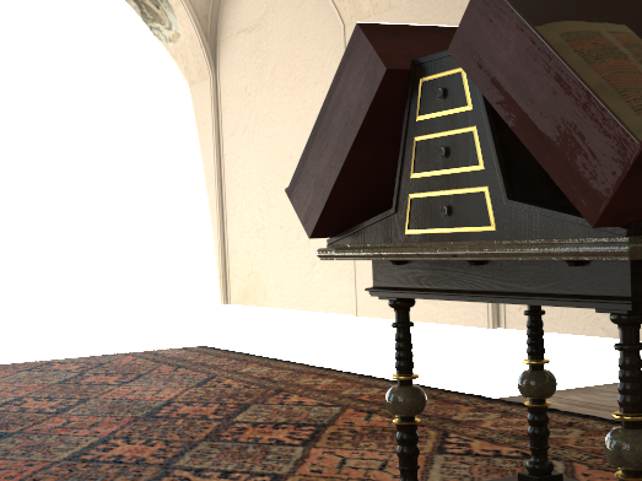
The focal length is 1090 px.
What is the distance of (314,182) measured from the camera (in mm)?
4142

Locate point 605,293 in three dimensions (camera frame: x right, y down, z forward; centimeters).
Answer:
(80, 15, 315)

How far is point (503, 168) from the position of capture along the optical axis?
334 centimetres

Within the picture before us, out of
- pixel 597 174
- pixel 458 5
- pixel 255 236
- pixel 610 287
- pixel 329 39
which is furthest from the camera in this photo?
pixel 255 236

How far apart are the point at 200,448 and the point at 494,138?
3496mm

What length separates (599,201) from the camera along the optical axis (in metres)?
2.85

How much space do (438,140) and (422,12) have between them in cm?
1090

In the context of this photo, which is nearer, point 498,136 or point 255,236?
point 498,136

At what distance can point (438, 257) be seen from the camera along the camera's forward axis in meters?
3.58

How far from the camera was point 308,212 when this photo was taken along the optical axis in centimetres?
419

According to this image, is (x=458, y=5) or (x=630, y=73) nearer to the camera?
(x=630, y=73)

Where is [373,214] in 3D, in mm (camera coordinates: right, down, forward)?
(201, -101, 4240)

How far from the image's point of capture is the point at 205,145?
2042cm

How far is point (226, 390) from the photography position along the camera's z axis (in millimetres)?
8580

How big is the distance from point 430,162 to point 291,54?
14.1 metres

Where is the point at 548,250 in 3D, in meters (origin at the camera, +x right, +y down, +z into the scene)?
(0.63, 0.03, 3.12)

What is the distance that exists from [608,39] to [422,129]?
74 cm

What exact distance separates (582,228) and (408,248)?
2.63 feet

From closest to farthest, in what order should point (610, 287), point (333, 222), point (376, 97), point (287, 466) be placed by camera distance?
point (610, 287), point (376, 97), point (333, 222), point (287, 466)

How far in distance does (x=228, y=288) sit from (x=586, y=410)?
13.2m

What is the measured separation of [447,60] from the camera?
11.7 ft

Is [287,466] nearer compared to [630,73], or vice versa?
[630,73]

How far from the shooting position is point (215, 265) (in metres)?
20.3
